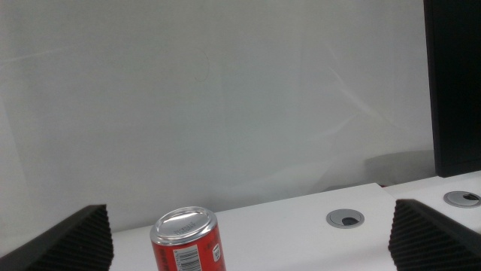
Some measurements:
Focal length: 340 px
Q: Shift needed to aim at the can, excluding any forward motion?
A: Left by 2 inches; down by 4 inches
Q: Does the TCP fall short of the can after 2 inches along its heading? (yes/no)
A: Yes
